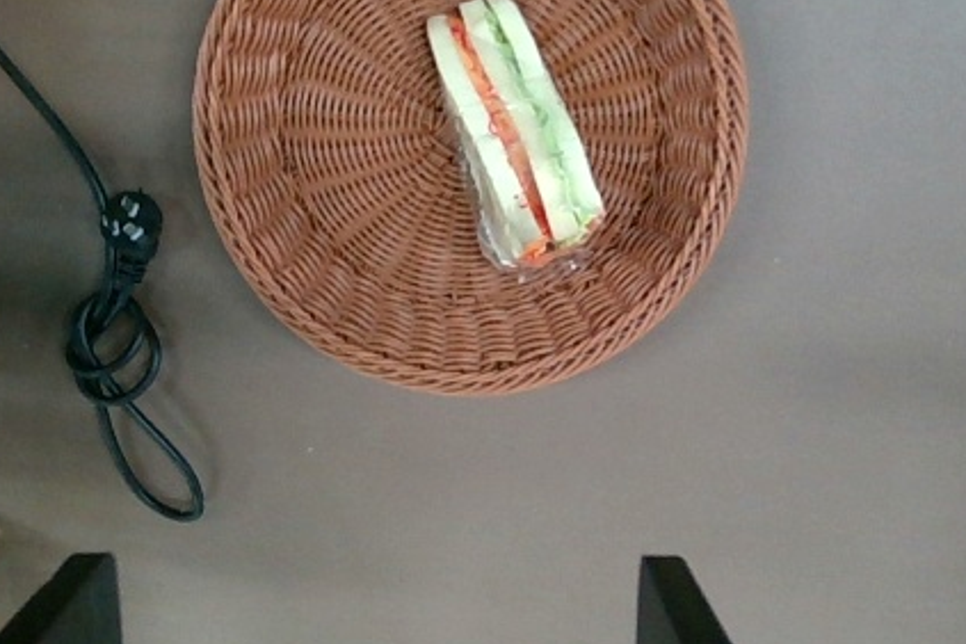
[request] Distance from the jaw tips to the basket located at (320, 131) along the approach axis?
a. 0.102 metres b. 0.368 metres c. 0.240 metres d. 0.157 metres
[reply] b. 0.368 metres
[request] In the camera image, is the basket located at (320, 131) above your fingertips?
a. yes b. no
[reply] a. yes
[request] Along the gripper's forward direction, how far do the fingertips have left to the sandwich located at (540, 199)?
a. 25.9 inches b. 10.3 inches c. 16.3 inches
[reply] b. 10.3 inches
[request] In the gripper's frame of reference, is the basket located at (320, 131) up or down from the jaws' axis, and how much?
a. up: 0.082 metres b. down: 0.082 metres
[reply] a. up: 0.082 metres
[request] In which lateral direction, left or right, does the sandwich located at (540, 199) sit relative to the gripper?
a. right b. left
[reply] a. right
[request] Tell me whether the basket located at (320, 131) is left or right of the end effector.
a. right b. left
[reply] b. left
